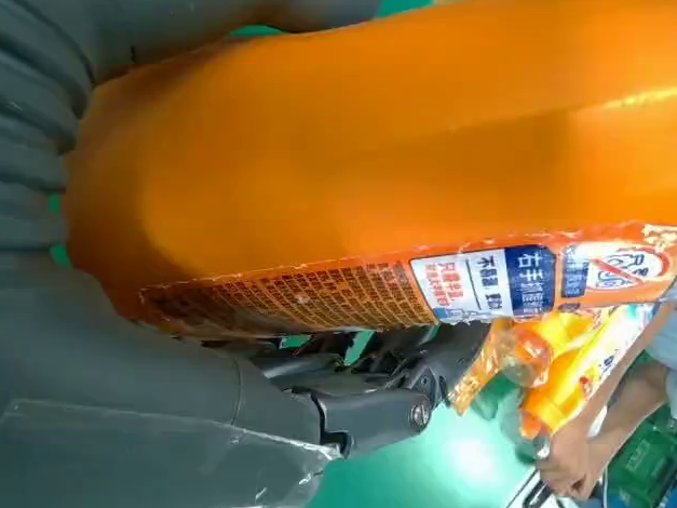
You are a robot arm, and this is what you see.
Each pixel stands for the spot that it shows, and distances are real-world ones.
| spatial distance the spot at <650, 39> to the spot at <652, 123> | 0.014 meters |
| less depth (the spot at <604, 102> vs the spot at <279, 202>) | the spot at <604, 102> |
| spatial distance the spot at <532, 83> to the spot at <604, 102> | 0.012 meters |
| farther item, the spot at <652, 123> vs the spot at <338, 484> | the spot at <338, 484> |
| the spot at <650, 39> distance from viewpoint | 0.071 meters |
